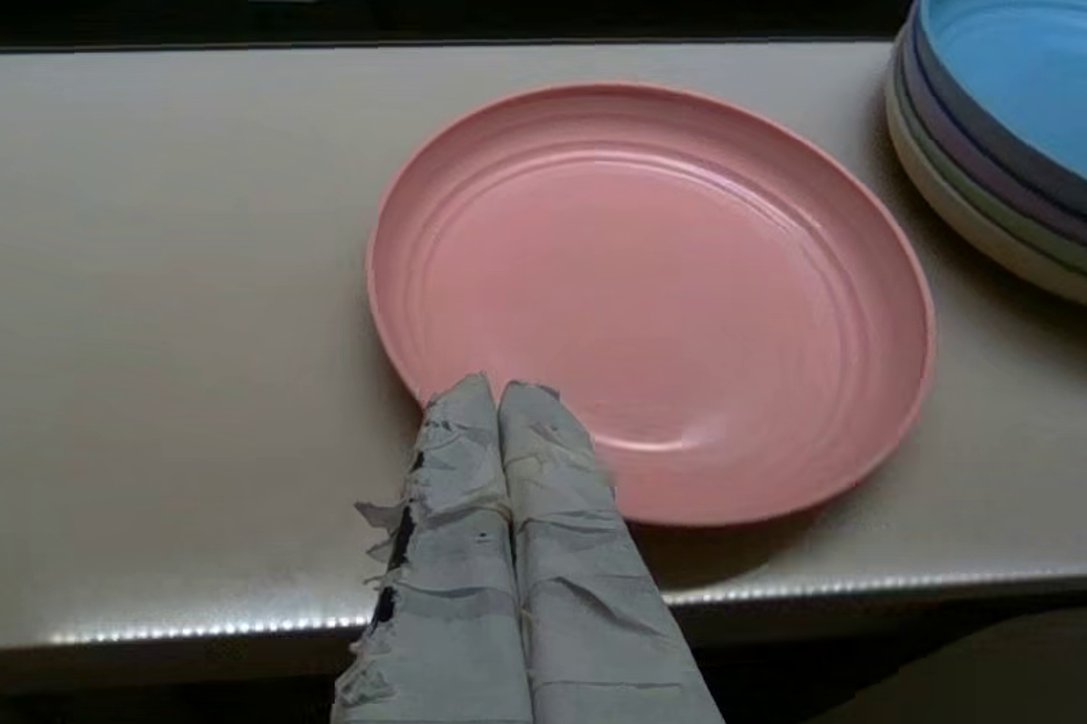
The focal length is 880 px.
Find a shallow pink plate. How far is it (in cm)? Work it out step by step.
Pixel: (652, 292)
Edge pixels: (411, 159), (905, 434)
Size in pixels = √((905 - 411)² + (434 - 159)²) = 565 px
True size ≈ 19.9 cm
Depth = focal length · true size / size in pixels = 880 · 19.9 / 565 = 31.0 cm
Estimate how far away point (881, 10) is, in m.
0.45
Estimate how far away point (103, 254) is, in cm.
34.1
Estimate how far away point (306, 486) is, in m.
0.30
